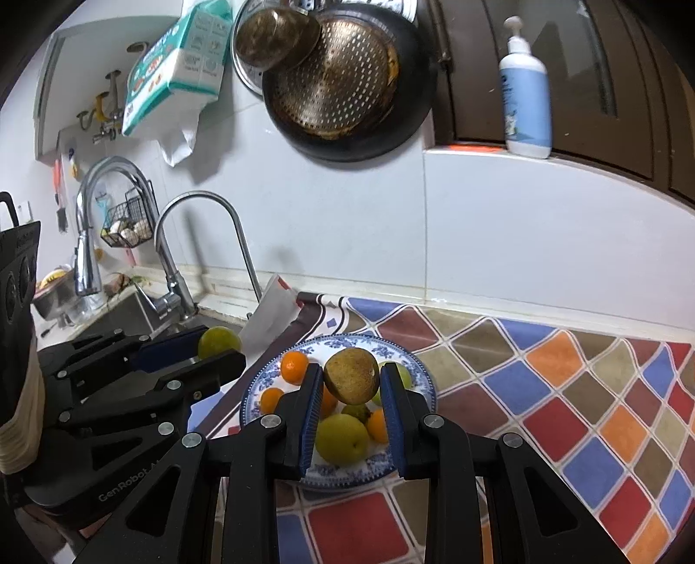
depth from camera for the spot at pixel [143, 274]
Measure in millimeters. A rough figure will do. Leave out the unit. 743
Does the spot at pixel [472, 103] appear deeper in the image than the spot at pixel [242, 310]? Answer yes or no. no
Given 500 mm, is the spot at pixel [193, 196] nearer the camera than that? Answer yes or no. yes
depth from camera for the spot at pixel [304, 432]
Measure in millimeters. A rough figure will do. Leave out the unit. 76
how far the spot at pixel [193, 196] from the spot at pixel [472, 103]
Measure in millimeters. A rough figure will do. Leave out the unit. 378
Camera distance of the spot at pixel [434, 324] in millimeters? A rough figure will do. Leave out the unit. 345
What's the z-distance of the spot at pixel [224, 169] from the camera in millimeters? A rough figure will do. Leave out the unit. 392
